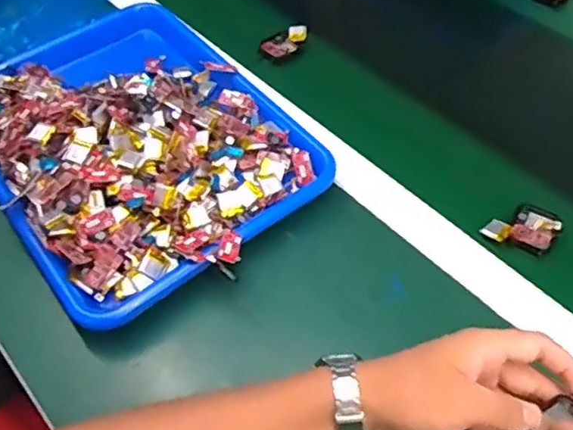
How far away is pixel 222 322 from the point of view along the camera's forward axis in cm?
45.2

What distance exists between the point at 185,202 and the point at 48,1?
38.7 centimetres

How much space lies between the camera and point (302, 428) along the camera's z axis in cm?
37.0

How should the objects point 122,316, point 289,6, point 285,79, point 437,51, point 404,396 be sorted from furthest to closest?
1. point 289,6
2. point 437,51
3. point 285,79
4. point 122,316
5. point 404,396

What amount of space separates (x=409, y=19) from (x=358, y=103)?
119 mm

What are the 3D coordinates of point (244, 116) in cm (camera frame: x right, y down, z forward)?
(-4.0, -9.3, 56.2)

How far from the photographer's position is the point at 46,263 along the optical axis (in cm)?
45.8

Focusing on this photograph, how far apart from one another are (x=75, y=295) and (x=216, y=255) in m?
0.11

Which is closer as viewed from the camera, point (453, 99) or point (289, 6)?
point (453, 99)

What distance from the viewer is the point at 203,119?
21.67 inches

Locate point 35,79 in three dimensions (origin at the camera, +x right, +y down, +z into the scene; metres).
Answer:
(-0.239, -0.129, 0.572)

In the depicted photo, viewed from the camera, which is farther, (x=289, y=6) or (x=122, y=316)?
(x=289, y=6)

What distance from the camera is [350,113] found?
742mm

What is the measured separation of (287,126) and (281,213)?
9.4 centimetres

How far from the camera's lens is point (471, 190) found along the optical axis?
805 millimetres

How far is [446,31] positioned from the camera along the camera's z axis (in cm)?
73.7

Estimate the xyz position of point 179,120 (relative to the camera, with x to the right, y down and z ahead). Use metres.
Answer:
(-0.095, -0.085, 0.539)

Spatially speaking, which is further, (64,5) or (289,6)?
(289,6)

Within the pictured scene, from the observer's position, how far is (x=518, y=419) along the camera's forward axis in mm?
369

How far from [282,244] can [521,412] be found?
0.20 m

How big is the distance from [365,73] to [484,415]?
1.513ft

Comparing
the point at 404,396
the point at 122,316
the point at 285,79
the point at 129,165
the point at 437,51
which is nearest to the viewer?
the point at 404,396

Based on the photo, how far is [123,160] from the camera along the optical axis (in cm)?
51.0
